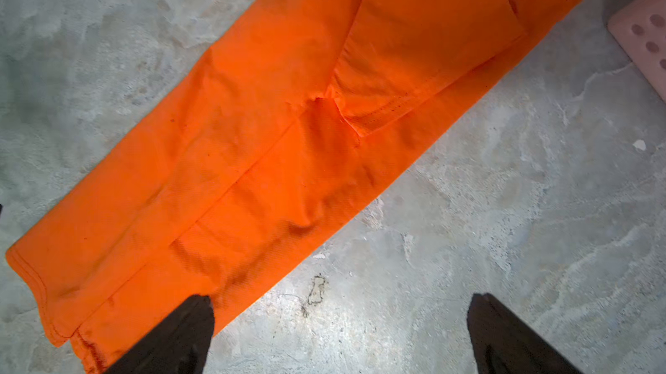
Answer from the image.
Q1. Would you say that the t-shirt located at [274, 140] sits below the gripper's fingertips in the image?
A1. no

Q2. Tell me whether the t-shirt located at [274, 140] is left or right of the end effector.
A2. left

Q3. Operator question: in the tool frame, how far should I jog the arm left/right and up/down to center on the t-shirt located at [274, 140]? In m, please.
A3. left 0.057; down 0.021

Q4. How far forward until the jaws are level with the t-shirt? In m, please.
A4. 0.173

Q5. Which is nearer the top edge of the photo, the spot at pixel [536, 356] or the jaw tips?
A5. the jaw tips

